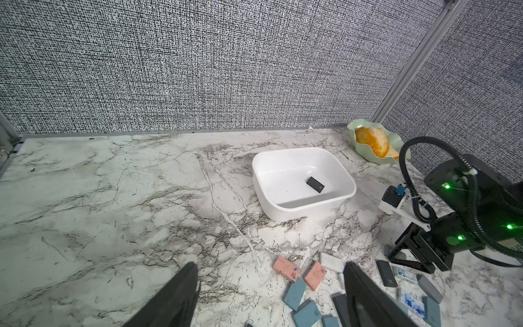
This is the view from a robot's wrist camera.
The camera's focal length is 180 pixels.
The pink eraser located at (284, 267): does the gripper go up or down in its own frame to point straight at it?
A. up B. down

B. down

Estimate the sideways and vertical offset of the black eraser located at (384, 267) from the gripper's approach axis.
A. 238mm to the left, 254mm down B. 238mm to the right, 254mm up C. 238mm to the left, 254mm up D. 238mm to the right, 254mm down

D. 238mm to the right, 254mm down

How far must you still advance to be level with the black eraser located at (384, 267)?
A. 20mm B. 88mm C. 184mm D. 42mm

C. 184mm

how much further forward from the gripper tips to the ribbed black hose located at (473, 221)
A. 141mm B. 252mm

A. 141mm

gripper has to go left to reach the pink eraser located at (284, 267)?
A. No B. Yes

A. No

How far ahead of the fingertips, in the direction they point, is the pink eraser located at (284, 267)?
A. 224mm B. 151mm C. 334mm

B. 151mm

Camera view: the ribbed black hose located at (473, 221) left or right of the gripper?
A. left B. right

B. right

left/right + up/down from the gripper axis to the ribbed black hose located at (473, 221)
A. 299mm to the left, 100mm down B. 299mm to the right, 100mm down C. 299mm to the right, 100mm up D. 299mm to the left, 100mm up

B. 299mm to the right, 100mm down

